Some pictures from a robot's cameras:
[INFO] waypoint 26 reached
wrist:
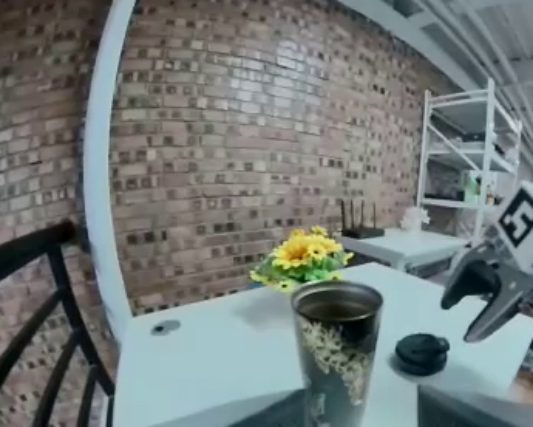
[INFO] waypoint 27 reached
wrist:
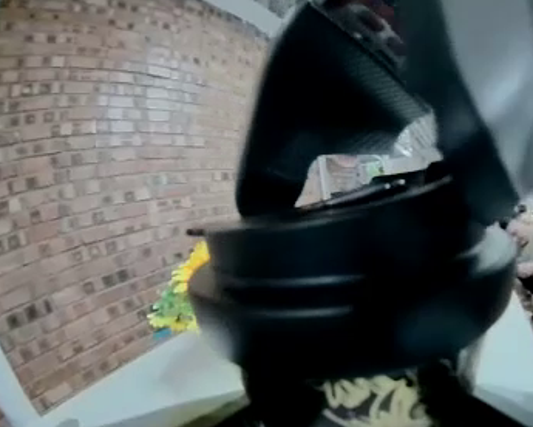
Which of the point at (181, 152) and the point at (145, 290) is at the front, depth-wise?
point at (145, 290)
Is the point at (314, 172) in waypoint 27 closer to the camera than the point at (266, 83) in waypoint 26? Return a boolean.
false
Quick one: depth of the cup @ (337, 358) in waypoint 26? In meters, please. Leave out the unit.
0.15
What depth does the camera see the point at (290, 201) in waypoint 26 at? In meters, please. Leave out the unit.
1.35
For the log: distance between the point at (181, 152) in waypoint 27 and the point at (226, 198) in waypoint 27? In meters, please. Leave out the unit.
0.33
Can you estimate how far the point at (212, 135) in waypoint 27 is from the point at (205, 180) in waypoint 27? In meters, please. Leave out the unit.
0.26
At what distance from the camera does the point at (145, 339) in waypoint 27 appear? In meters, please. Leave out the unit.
0.93
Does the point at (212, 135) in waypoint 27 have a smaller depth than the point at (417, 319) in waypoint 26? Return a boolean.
false
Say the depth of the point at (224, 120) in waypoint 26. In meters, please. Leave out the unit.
1.21
